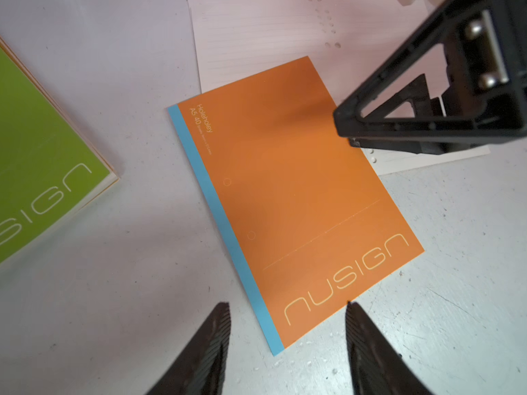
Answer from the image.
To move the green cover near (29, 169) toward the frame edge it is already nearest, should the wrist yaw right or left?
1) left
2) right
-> 2
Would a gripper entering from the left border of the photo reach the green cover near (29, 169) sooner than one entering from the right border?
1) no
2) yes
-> 2
